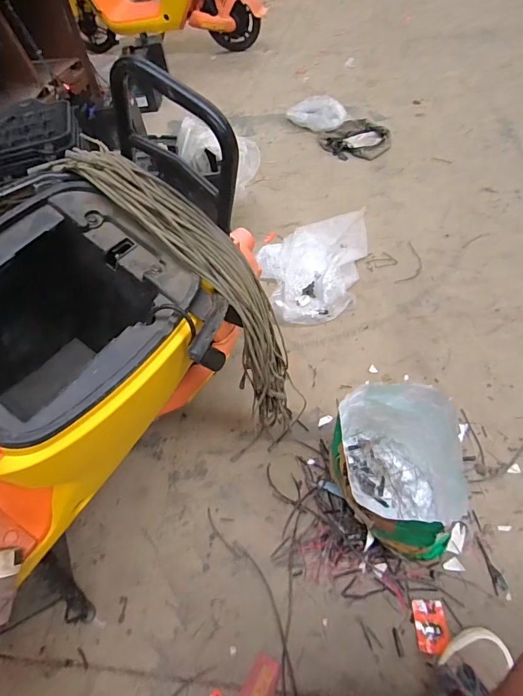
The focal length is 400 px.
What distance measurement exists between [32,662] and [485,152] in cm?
197.4

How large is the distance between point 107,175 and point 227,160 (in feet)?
0.590

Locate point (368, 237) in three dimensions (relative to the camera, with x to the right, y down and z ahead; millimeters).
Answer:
(355, -376, 1305)

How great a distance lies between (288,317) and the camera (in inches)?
43.01

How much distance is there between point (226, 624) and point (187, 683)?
0.097m

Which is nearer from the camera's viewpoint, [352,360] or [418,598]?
[418,598]

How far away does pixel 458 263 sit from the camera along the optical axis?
1.183 m

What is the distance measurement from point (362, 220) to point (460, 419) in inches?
28.50

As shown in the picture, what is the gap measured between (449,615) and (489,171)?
143.8 centimetres

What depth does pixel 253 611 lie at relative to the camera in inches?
30.10

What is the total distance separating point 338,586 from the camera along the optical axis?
0.781m

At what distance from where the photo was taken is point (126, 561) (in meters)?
0.828

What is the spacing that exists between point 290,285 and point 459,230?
0.584m

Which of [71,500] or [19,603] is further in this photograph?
[19,603]

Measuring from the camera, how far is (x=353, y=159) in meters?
1.575

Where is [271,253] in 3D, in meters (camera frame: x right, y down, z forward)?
(0.032, -0.306, 1.245)

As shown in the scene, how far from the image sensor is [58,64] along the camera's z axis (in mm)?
1708

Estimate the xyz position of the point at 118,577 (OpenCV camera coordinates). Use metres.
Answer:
(-0.274, 0.431, 0.813)

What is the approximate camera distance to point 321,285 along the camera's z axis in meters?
1.155

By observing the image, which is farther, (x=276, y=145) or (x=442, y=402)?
(x=276, y=145)

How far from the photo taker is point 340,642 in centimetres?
73.6

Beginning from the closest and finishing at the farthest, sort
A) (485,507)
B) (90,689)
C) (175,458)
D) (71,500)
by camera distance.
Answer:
(71,500)
(90,689)
(485,507)
(175,458)

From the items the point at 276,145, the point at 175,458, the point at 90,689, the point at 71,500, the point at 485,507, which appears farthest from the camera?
the point at 276,145
